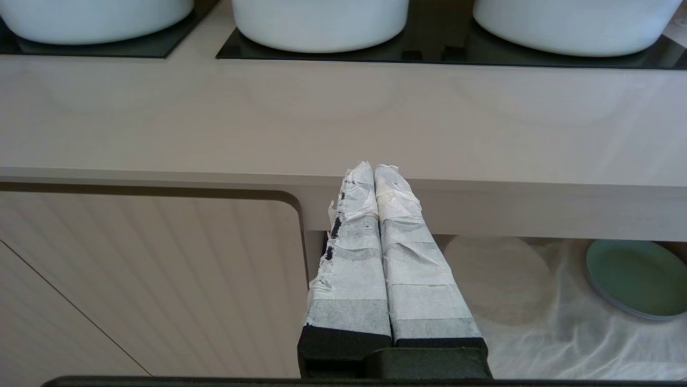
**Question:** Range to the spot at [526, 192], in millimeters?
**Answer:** 352 millimeters

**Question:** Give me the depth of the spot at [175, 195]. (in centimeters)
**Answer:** 35.9 centimeters

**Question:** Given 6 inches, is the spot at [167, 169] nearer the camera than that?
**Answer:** No

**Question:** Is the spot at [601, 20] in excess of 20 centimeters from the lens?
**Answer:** Yes

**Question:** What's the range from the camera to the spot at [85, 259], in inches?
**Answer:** 17.7 inches

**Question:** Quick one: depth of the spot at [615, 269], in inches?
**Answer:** 28.8 inches

